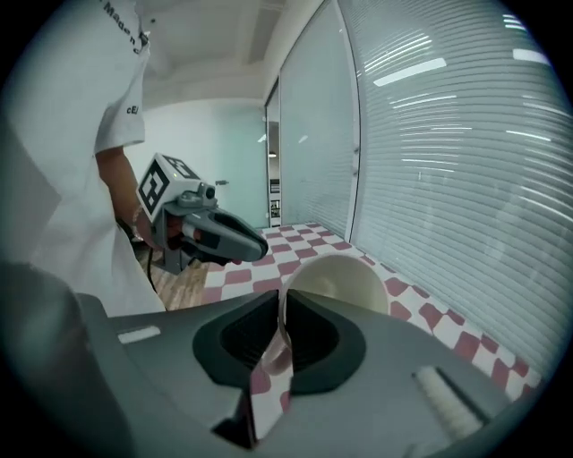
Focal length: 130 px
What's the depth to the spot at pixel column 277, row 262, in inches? I'd estimate 18.9 in.
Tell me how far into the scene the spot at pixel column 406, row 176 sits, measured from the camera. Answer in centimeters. The depth is 33.1 cm.
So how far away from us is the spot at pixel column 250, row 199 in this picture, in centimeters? Close to 262.1 cm.
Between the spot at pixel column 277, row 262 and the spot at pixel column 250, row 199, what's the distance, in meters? Somewhere around 2.337 m.
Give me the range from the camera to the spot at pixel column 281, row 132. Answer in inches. It's about 55.8 in away.
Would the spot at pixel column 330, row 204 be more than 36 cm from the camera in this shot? yes
